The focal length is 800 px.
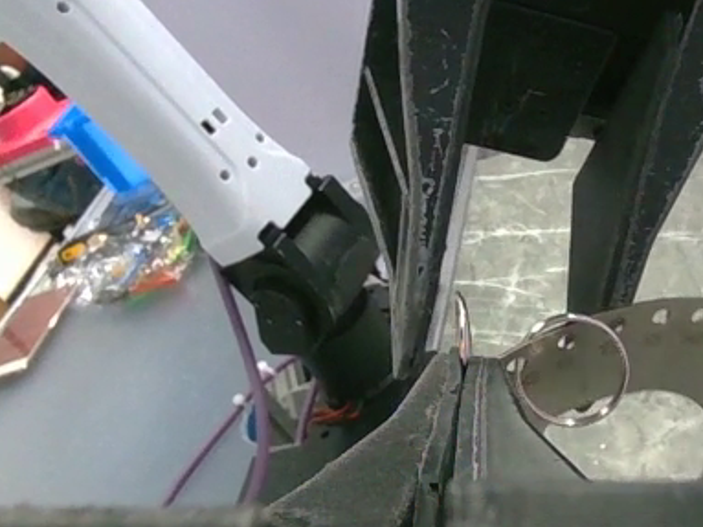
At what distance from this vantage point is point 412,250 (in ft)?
0.57

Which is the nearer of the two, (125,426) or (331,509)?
(331,509)

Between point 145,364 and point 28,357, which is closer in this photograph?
point 145,364

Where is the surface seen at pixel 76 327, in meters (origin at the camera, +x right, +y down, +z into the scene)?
(-0.273, 0.066, 0.874)

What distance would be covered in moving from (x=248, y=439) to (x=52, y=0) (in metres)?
0.31

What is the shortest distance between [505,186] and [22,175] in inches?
39.81

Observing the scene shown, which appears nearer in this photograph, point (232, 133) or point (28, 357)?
point (232, 133)

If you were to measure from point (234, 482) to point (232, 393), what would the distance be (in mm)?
95

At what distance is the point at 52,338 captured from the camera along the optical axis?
0.89 meters

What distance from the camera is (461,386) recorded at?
4.85 inches

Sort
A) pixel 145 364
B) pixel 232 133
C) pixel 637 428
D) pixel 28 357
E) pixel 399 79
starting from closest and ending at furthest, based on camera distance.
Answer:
pixel 399 79 < pixel 637 428 < pixel 232 133 < pixel 145 364 < pixel 28 357

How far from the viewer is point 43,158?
4.590ft

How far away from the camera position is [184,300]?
0.80 meters

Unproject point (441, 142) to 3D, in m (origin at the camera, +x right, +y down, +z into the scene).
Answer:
(0.019, -0.026, 0.169)

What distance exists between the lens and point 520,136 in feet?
0.71

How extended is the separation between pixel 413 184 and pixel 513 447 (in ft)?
0.30

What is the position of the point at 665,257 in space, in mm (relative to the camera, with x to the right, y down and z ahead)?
(213, -4, 514)

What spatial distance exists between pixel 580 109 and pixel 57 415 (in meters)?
0.66

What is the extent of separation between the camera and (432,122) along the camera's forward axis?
16.8cm

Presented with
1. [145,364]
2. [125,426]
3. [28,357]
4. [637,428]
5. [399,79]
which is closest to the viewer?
[399,79]

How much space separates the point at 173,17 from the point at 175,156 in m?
0.35

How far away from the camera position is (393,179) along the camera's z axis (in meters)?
0.21

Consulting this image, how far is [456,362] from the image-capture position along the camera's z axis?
0.453ft
